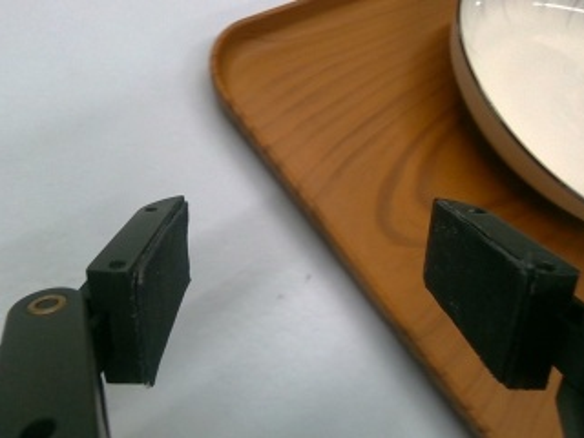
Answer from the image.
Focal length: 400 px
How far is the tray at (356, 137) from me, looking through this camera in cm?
19.0 centimetres
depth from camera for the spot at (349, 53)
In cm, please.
21.1 centimetres
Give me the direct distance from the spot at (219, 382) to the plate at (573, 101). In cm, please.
25.6 centimetres
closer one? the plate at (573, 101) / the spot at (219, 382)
The spot at (219, 382)
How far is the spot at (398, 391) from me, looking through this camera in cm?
15.0 centimetres
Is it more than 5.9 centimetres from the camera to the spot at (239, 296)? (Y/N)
Y
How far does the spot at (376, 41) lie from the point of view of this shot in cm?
22.0 centimetres
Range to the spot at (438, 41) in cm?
23.5 centimetres
